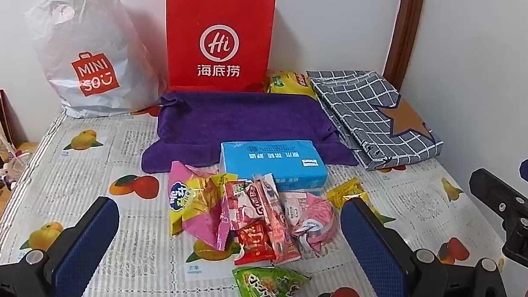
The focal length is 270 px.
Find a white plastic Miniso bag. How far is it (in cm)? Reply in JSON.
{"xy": [92, 52], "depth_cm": 47.0}
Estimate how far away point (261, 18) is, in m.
0.531
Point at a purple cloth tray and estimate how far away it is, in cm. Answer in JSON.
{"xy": [244, 121], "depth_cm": 57.7}
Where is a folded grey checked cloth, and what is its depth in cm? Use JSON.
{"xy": [374, 117], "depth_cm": 58.5}
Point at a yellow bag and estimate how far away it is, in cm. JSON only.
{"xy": [287, 82], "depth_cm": 66.6}
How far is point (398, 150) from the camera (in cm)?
47.7
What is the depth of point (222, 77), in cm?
60.3
